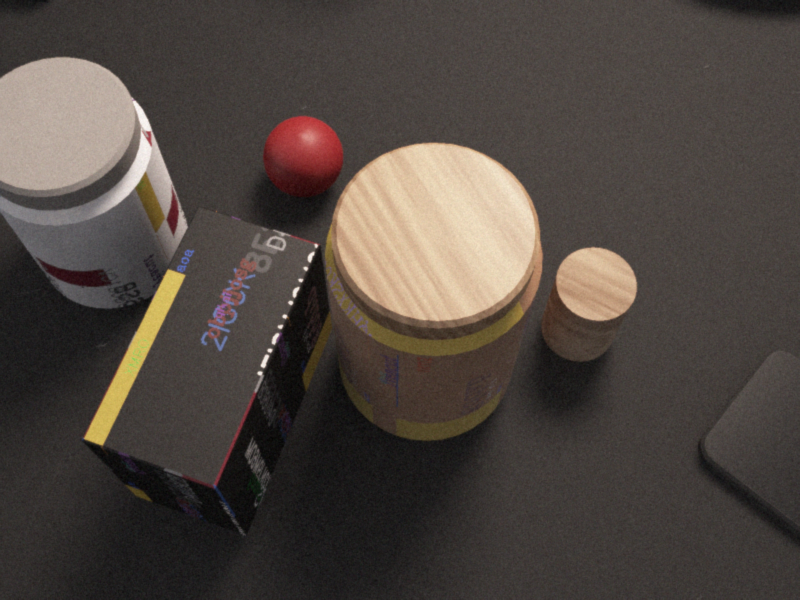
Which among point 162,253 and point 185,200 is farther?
point 185,200

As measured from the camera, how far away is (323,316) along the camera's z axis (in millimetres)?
468

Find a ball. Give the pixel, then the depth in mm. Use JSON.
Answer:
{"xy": [303, 156], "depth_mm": 494}

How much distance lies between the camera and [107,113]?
16.38 inches

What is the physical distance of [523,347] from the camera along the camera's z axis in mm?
494

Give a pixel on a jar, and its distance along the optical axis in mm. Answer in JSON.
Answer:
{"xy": [86, 182], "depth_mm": 404}

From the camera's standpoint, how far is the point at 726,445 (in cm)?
46.7

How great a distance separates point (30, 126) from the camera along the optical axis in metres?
0.413

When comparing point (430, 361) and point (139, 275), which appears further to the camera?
point (139, 275)

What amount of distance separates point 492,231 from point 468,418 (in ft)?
0.374

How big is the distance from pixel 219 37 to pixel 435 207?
0.252 metres

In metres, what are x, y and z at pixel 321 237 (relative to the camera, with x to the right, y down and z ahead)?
(-0.039, -0.031, 0.518)

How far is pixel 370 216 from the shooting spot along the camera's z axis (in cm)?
37.1

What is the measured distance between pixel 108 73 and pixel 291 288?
119 millimetres

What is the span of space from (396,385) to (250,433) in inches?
2.37

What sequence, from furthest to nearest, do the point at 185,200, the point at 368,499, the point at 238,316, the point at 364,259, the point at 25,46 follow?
the point at 25,46 > the point at 185,200 > the point at 368,499 > the point at 238,316 > the point at 364,259

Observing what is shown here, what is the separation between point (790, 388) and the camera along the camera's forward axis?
478 mm

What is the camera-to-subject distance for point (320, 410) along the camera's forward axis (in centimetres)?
48.1

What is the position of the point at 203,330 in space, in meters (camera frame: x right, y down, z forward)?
(-0.076, 0.012, 0.400)
